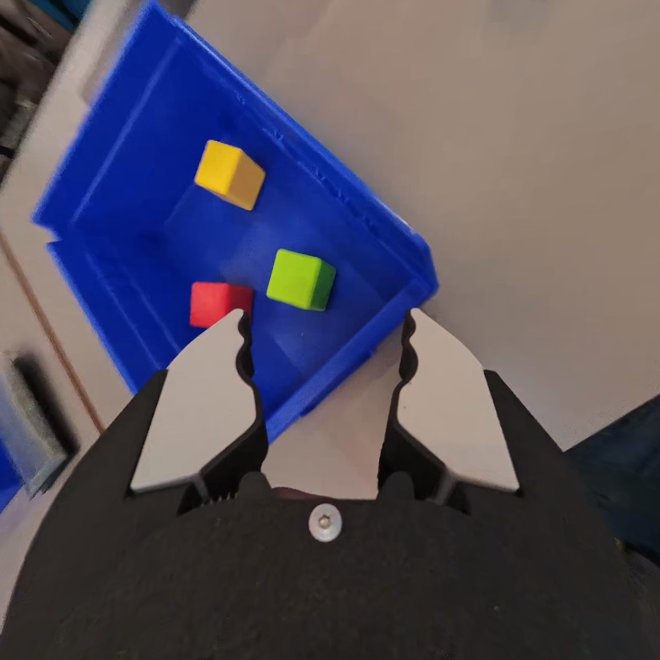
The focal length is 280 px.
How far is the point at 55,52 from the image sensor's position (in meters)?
1.584

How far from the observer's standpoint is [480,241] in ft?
0.713

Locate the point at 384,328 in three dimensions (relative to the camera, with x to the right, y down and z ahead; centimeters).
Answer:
(3.8, -0.1, 19.3)

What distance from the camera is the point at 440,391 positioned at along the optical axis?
0.264 ft

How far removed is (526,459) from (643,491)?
371 mm

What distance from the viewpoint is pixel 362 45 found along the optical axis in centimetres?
25.1

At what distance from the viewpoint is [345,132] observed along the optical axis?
0.841ft

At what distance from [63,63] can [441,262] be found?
619 mm

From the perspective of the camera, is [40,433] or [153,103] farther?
[40,433]

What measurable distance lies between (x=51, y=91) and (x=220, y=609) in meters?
0.687

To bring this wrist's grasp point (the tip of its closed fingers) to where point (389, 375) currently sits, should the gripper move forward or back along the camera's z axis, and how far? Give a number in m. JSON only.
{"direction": "forward", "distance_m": 0.099}

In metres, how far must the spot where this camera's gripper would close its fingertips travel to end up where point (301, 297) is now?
0.084

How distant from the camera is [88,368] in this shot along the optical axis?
0.386m

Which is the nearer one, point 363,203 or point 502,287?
point 363,203

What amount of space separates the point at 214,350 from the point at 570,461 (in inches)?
15.55

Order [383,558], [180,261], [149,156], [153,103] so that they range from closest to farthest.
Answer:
[383,558] < [153,103] < [149,156] < [180,261]

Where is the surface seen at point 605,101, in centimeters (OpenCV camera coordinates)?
(18.9, -15.6, 19.0)

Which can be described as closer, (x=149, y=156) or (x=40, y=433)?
(x=149, y=156)

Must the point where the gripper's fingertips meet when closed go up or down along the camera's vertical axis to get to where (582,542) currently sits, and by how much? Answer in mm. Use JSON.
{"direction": "down", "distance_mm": 48}

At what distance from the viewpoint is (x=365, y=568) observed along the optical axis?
44mm

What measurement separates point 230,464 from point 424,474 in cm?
4.6

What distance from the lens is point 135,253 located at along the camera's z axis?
1.029 ft

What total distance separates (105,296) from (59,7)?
204.2 centimetres

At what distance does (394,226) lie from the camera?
146mm

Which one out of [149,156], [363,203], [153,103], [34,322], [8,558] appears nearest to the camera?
[363,203]

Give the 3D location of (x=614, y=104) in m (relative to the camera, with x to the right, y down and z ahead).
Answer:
(0.194, -0.154, 0.188)

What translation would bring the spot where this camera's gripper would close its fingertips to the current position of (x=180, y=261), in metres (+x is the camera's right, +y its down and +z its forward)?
(-0.173, -0.071, 0.181)
